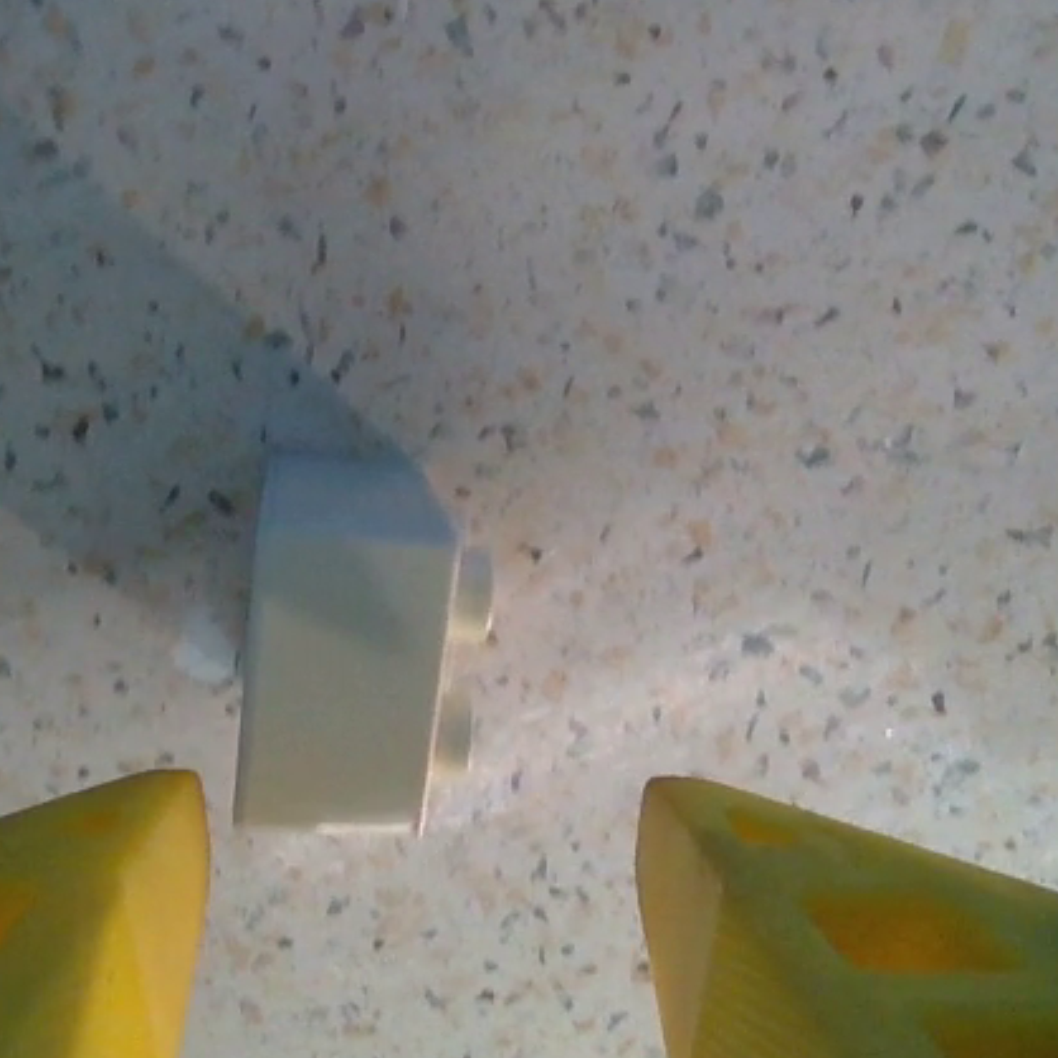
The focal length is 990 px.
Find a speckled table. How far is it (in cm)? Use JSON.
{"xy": [813, 241], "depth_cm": 12.1}
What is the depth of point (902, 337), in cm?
12.5
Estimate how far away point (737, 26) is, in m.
0.114
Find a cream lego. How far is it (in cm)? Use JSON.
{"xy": [345, 644], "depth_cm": 9.3}
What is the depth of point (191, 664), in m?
0.125
